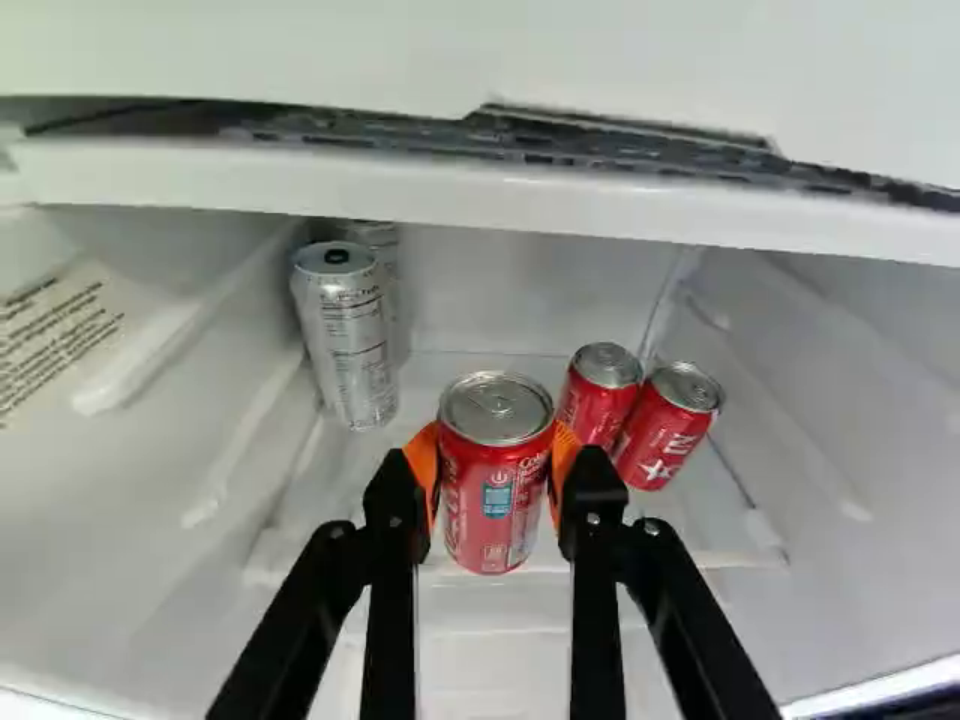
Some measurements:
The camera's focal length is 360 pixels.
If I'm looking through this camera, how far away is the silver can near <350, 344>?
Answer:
0.266 metres
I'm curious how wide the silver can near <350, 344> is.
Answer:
0.059 metres
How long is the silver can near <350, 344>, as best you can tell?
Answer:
0.158 metres
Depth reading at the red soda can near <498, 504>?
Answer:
0.141 metres
